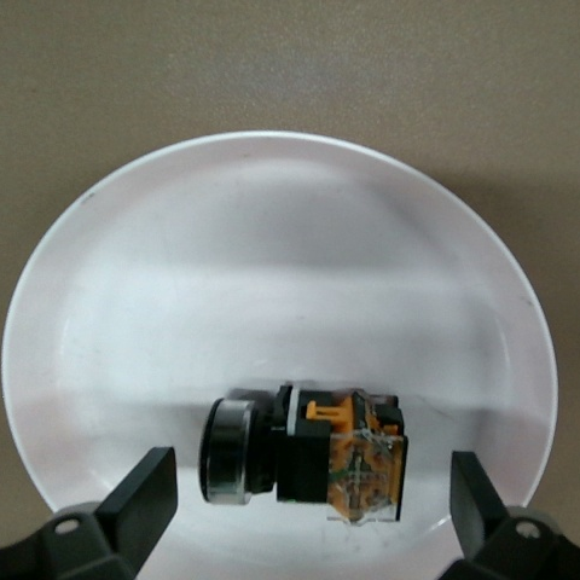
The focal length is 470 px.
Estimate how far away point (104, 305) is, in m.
0.164
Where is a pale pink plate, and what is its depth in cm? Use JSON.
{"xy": [274, 242], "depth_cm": 15.7}
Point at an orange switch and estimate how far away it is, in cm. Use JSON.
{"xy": [311, 459], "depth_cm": 14.9}
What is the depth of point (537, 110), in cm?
14.5
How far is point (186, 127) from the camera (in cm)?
14.9
